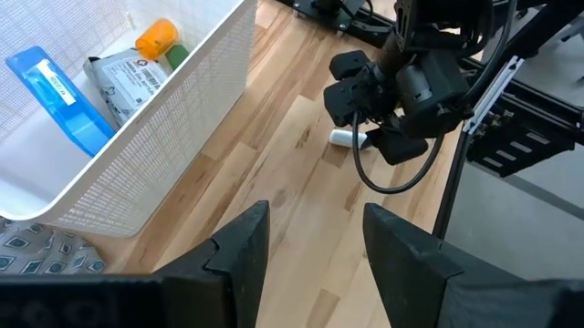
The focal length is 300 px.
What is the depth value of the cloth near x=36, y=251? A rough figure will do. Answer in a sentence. The cloth near x=36, y=251 appears at a camera distance of 38 cm.
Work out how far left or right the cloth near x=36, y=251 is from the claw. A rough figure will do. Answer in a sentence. In the left-right direction, the cloth near x=36, y=251 is displaced from the claw by 34 cm to the left.
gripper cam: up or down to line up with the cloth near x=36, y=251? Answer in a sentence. To point straight at the cloth near x=36, y=251, the robot's hand shifts in its camera picture down.
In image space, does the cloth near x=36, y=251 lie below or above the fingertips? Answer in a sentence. In the frame, the cloth near x=36, y=251 is below the fingertips.
